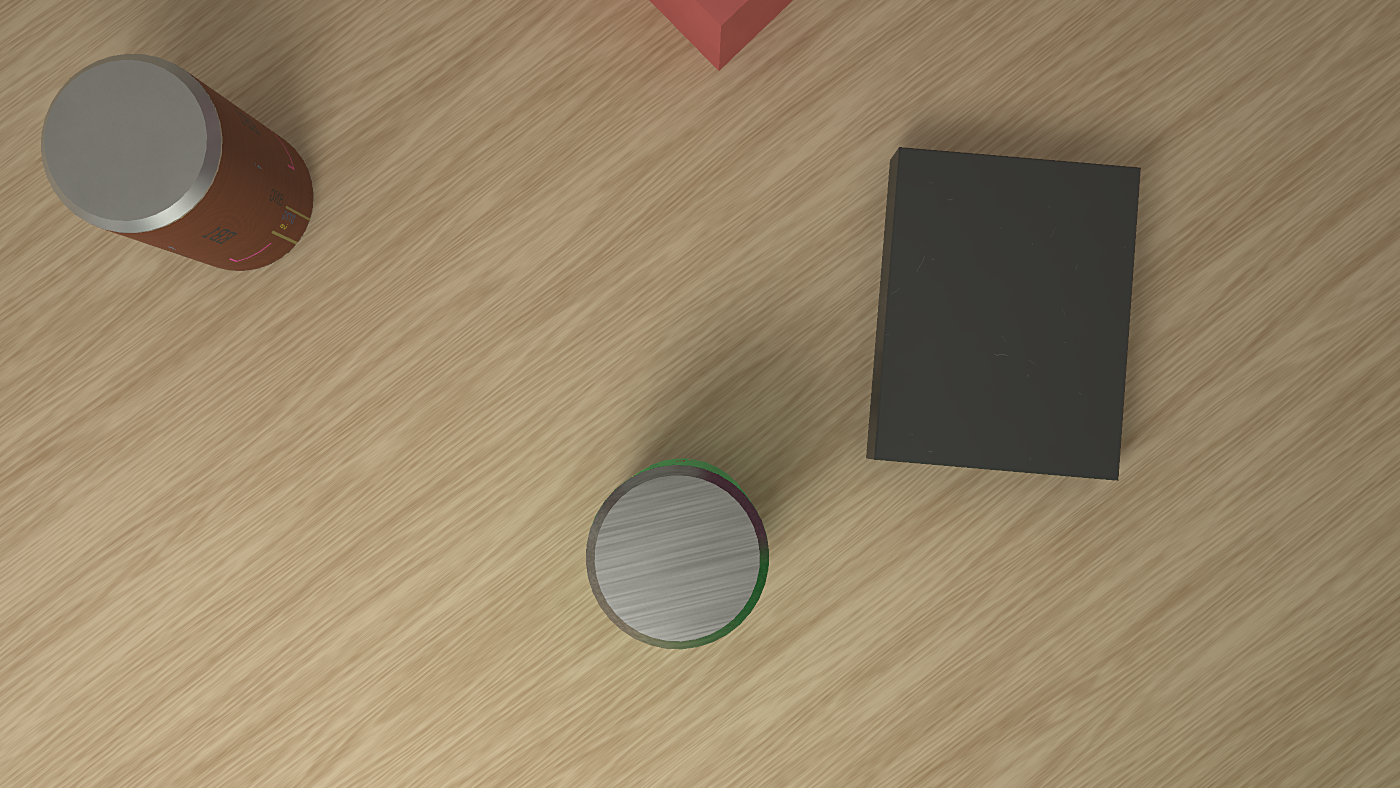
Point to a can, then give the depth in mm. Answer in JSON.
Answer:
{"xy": [174, 165], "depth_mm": 422}

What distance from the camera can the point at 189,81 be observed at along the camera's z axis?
42.5 cm

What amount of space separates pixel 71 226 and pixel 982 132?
1.535 ft

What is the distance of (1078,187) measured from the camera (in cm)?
50.5

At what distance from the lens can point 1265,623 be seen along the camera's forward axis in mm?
524

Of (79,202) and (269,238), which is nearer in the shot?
(79,202)

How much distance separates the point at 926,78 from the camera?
21.01 inches

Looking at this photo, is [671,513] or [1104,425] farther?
[1104,425]

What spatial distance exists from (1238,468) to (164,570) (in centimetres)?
54.5

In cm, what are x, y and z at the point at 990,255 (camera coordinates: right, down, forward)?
(14.1, -6.7, 50.4)

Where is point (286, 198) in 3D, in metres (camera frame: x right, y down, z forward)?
(-0.196, -0.093, 0.495)

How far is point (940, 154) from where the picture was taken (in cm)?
50.6

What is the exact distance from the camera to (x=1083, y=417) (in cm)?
50.1

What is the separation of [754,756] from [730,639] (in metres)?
0.06

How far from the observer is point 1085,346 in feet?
1.65

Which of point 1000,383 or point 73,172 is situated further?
point 1000,383

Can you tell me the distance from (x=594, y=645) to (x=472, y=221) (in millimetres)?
224

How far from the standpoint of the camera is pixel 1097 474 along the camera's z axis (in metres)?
0.50
